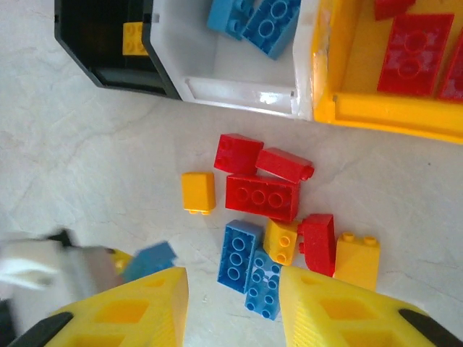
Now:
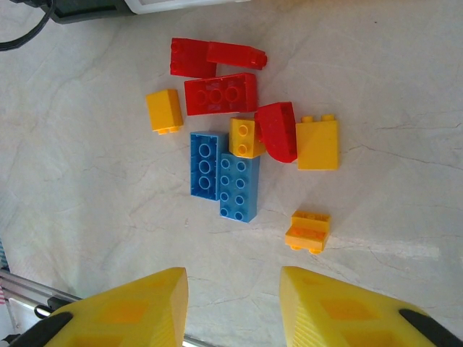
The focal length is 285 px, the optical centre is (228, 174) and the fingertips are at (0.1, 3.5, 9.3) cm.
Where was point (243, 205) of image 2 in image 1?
[272, 305]
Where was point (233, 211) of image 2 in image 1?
[260, 307]
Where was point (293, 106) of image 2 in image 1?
[334, 219]
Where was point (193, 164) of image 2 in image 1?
[224, 254]
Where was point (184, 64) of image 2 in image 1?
[229, 161]
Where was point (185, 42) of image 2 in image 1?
[234, 141]
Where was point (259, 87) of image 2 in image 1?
[301, 193]
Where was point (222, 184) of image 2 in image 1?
[252, 280]
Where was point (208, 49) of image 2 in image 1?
[259, 156]
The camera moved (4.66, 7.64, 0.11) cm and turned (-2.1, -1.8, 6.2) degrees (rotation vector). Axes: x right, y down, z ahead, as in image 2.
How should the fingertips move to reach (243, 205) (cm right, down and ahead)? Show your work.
Match in image 1: (272, 305)
Lens distortion: small
Without the rotation = (272, 305) rotated by (2.1, 1.8, -6.2) degrees = (294, 287)
Shift in y = 287 − 205 = 82 px
Pixels from centre = 287 − 174 = 113 px
Depth = (focal length × move down − pixels from centre × move ahead) / shift = (285 × 7.64 − 113 × 0.11) / 82 = (2177.4 − 12.43) / 82 = 2164.97 / 82 = 26.4 cm
Right of the camera = (x − centre x) × depth / focal length = (243 − 228) × 26.4 / 285 = 1.4 cm
Down from the camera = (y − centre y) × depth / focal length = (205 − 174) × 26.4 / 285 = 2.9 cm
From the fingertips = (right, down, depth) − fingertips = (1.4, 2.9, 26.4) − (0.1, 3.5, 9.3) = (1.3, -0.6, 17.1) cm
Between the fingers? no
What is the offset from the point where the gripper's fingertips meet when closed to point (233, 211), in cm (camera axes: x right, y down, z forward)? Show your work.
Match in image 1: (260, 307)
Lens distortion: small
Without the rotation = (260, 307) rotated by (2.1, 1.8, -6.2) degrees = (282, 290)
Shift in y = 290 − 211 = 79 px
Pixels from centre = 290 − 174 = 116 px
Depth = (focal length × move down − pixels from centre × move ahead) / shift = (285 × 7.64 − 116 × 0.11) / 79 = (2177.4 − 12.76) / 79 = 2164.64 / 79 = 27.4 cm
Right of the camera = (x − centre x) × depth / focal length = (233 − 228) × 27.4 / 285 = 0.5 cm
Down from the camera = (y − centre y) × depth / focal length = (211 − 174) × 27.4 / 285 = 3.6 cm
From the fingertips = (right, down, depth) − fingertips = (0.5, 3.6, 27.4) − (0.1, 3.5, 9.3) = (0.4, 0.1, 18.1) cm
Between the fingers? no
